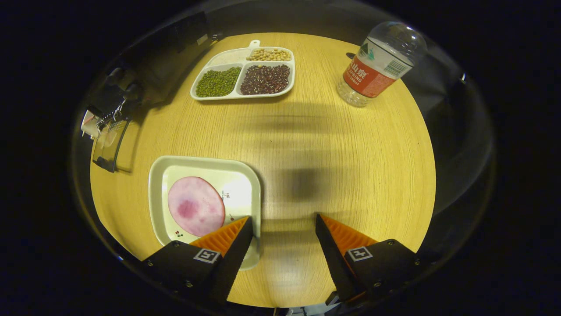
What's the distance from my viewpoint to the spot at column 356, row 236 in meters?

0.087 metres.

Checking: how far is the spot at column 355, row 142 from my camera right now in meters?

0.164 metres.

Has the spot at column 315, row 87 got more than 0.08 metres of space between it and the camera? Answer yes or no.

Yes.

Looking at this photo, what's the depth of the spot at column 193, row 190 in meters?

0.135 metres.

